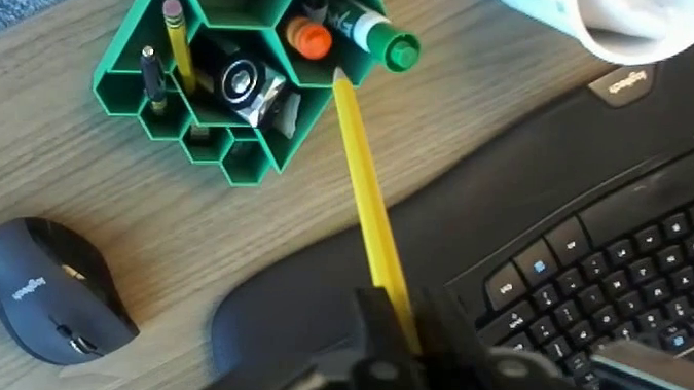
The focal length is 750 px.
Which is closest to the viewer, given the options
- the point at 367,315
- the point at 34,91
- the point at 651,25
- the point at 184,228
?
the point at 367,315

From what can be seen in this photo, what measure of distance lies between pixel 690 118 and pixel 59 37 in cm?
38.2

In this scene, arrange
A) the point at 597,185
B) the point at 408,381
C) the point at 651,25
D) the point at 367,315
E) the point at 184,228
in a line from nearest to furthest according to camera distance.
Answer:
the point at 408,381, the point at 367,315, the point at 651,25, the point at 184,228, the point at 597,185

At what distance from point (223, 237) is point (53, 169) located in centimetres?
11.0

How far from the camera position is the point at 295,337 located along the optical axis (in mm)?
478

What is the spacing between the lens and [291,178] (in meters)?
0.470

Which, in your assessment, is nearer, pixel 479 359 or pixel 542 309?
pixel 479 359

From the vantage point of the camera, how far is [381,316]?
15.2 cm

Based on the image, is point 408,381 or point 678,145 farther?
point 678,145

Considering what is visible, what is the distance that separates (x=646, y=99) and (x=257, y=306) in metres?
0.273

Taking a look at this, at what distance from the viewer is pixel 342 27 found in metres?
0.372

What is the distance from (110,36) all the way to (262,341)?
0.674 ft

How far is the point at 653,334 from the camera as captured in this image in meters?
0.514

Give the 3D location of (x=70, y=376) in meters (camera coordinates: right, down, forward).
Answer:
(-0.181, 0.118, 0.473)

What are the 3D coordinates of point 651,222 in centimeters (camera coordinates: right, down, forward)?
(19.3, 1.9, 50.4)

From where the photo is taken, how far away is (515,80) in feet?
1.605

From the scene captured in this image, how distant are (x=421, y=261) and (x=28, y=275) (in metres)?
0.239

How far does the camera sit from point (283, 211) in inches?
18.75

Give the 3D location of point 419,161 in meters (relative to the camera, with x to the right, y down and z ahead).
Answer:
(0.045, -0.021, 0.490)

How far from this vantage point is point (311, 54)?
332 millimetres

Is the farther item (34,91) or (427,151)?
(427,151)

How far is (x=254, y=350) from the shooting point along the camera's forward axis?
47.4cm

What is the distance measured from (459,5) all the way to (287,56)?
14.4 centimetres
